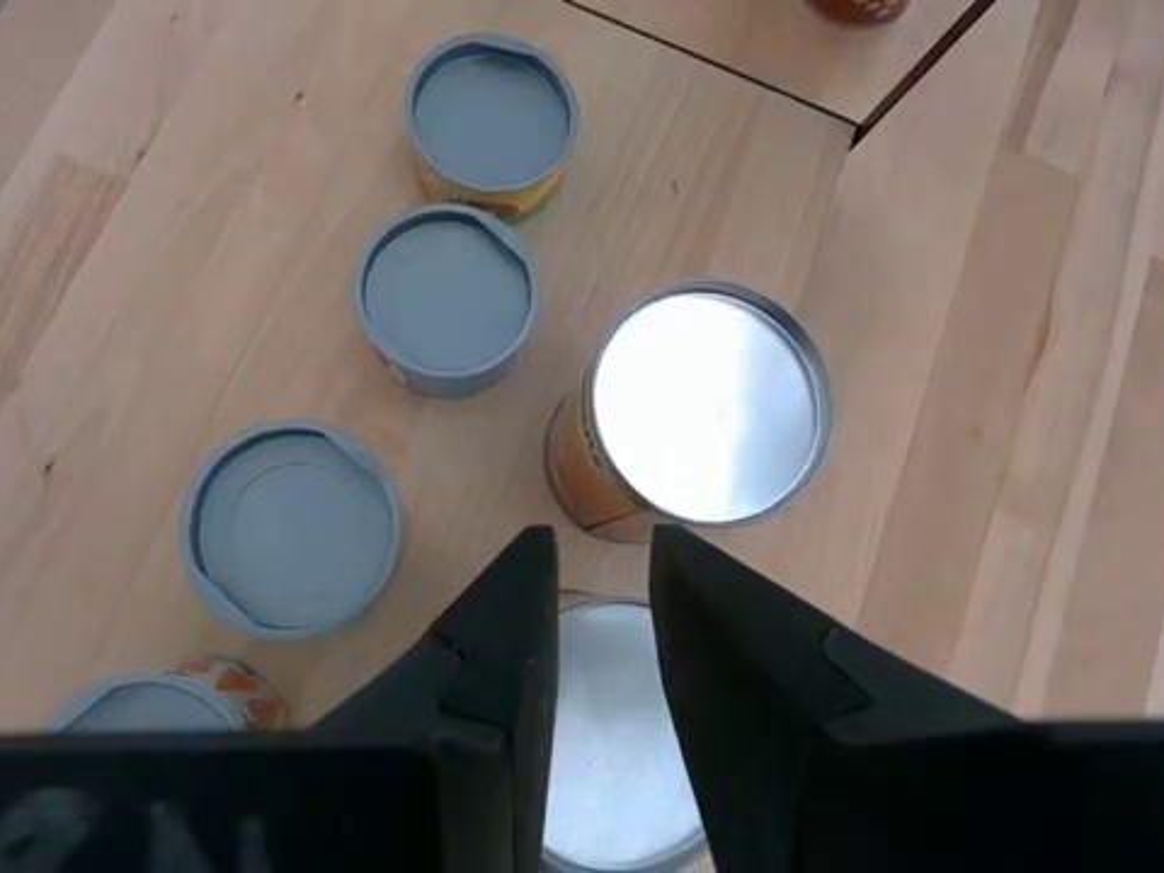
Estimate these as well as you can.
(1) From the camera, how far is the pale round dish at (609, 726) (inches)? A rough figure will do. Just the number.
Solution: 8
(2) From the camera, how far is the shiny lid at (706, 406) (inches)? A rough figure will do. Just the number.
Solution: 8
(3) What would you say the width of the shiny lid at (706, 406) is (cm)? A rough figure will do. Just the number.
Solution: 7
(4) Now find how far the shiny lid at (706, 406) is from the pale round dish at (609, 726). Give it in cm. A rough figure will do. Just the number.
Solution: 9
